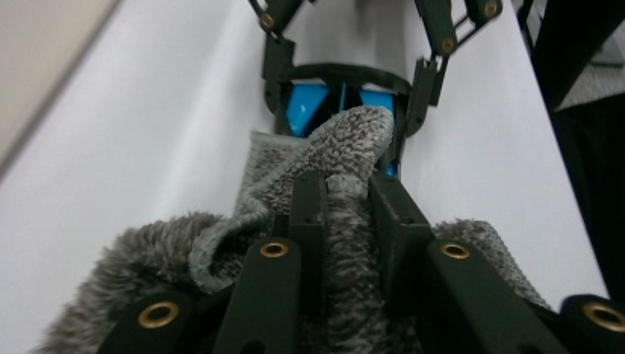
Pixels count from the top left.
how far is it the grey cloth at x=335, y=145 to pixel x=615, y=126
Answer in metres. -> Approximately 0.309m.
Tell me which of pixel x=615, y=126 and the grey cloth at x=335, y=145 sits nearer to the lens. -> The grey cloth at x=335, y=145.
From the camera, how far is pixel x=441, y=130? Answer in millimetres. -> Approximately 192mm.
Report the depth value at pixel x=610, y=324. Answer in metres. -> Approximately 0.054m.
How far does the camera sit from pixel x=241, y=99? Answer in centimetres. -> Approximately 20.7cm.
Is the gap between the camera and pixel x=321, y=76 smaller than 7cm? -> No.
